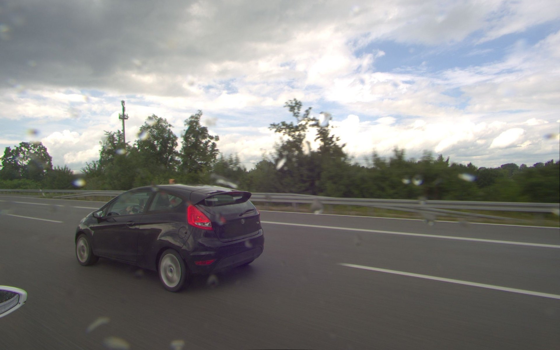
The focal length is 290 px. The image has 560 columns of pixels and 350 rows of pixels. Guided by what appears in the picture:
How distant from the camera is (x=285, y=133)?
101 feet

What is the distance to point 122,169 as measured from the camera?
33.8 metres

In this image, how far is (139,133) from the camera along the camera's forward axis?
49029 millimetres

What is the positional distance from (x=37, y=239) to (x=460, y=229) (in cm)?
1232

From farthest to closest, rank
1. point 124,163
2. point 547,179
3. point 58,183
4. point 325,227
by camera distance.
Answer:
point 58,183, point 124,163, point 547,179, point 325,227

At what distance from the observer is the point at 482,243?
7010mm

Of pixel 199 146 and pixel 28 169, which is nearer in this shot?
pixel 199 146

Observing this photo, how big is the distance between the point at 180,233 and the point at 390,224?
339 inches

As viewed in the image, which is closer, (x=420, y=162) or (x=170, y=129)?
(x=420, y=162)

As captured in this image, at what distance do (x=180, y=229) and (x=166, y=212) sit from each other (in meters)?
0.93

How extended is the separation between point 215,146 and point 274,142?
2320 centimetres

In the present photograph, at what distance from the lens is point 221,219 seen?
350cm

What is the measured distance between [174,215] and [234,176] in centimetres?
2153

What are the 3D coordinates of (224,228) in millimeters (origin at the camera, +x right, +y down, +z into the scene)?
(-664, 556, 3420)

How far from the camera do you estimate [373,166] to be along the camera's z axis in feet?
64.4

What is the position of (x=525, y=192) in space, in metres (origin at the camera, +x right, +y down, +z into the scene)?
(13.33, 0.63, 15.57)

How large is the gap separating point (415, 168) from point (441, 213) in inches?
177

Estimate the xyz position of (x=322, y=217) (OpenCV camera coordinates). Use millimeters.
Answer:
(1819, 1540, 12511)

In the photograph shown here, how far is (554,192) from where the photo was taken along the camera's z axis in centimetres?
1446

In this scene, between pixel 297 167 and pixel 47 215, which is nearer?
pixel 47 215

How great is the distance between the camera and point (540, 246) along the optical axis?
6.69 meters

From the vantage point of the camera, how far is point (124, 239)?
4.50m

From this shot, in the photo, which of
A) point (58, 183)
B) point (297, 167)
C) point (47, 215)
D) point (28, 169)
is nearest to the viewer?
point (47, 215)
